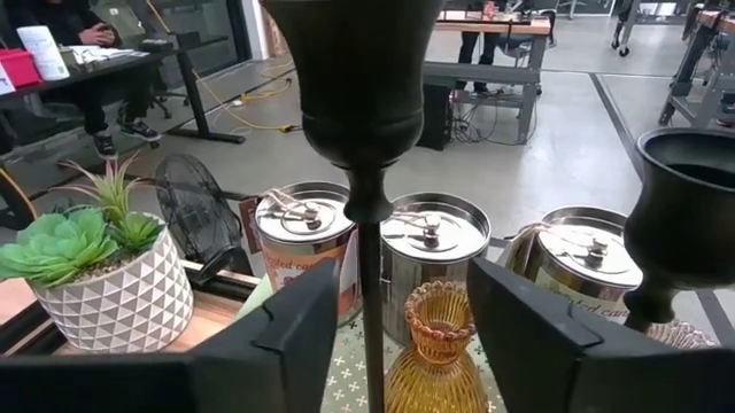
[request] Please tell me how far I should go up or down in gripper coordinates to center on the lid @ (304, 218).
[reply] down 4.5 cm
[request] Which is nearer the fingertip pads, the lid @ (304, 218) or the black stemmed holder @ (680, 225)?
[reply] the black stemmed holder
